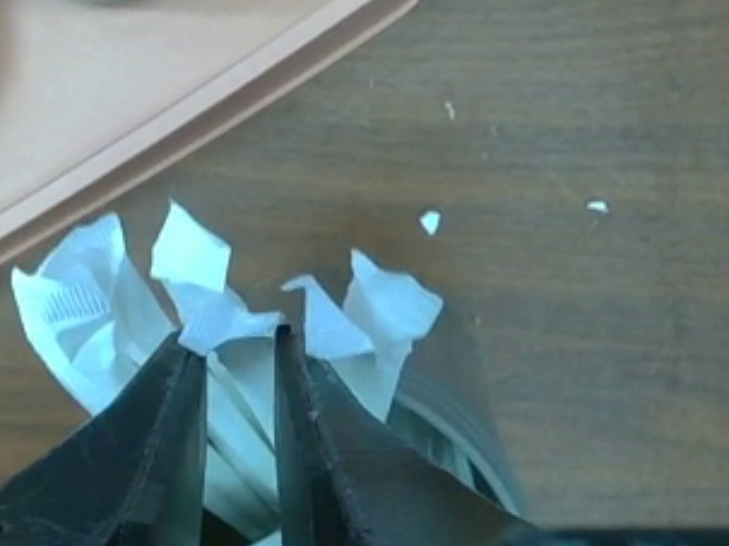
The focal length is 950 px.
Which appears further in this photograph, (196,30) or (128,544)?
(196,30)

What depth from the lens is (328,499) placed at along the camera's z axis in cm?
8.5

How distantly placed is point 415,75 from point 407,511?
27.1cm

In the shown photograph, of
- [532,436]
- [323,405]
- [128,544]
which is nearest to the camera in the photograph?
[128,544]

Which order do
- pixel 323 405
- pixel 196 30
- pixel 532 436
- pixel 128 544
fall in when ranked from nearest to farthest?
pixel 128 544
pixel 323 405
pixel 196 30
pixel 532 436

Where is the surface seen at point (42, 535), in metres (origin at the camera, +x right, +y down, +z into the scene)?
(-0.025, 0.020, 0.071)

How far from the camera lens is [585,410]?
0.347 metres

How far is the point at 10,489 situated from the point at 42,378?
0.288m

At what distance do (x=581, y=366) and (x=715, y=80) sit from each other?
0.108 meters

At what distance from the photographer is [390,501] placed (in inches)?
3.30

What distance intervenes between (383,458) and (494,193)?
0.252m

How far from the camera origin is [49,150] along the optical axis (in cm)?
32.8

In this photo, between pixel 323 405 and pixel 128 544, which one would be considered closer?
pixel 128 544

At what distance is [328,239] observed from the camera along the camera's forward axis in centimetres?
34.4

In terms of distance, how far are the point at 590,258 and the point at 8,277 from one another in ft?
0.704

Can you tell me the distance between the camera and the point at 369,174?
1.117ft

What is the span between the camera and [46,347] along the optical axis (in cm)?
13.7

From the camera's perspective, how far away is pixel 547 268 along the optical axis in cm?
34.2

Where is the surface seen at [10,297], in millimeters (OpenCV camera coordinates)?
(-136, 9, 352)

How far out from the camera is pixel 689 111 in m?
0.334

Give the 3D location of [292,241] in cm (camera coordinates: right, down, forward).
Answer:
(-2.7, -1.2, 34.4)

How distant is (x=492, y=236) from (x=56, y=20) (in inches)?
6.77
